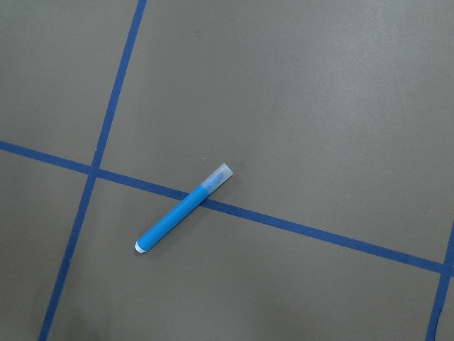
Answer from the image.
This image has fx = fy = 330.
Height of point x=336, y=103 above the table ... 0.000 m
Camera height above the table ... 0.359 m
